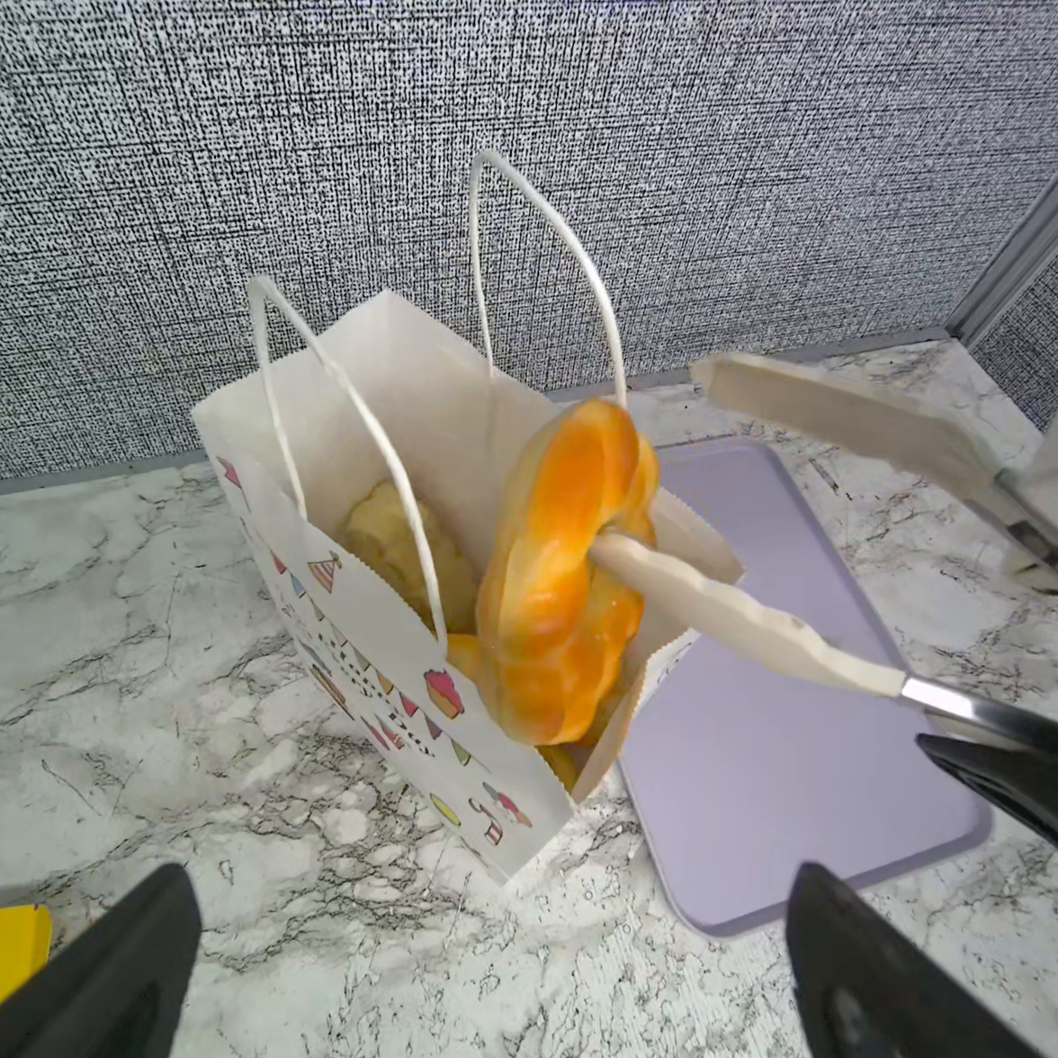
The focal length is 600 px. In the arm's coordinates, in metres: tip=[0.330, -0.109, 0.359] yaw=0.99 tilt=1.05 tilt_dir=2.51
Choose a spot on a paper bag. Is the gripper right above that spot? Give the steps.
Paper bag: at (389, 673)
Going straight down, the gripper lands at: (433, 960)
Offset right in the image ≈ -0.026 m
Offset up in the image ≈ 0.093 m
Image right, in the arm's axes = (cos(yaw), sin(yaw)) = (cos(0.99), sin(0.99)) = (0.549, 0.836)
Image up, in the arm's axes = (-sin(yaw), cos(yaw)) = (-0.836, 0.549)
Move = offset right × image right + offset up × image up = -0.026 × (0.549, 0.836) + 0.093 × (-0.836, 0.549) = (-0.092, 0.029) m
New position = tip + move = (0.330, -0.109) + (-0.092, 0.029) = (0.238, -0.080) m
Length of the move = √((-0.092)² + 0.029²) = 0.096 m
Lined up (within 0.02 m)? 0.096 ≥ 0.02, so no
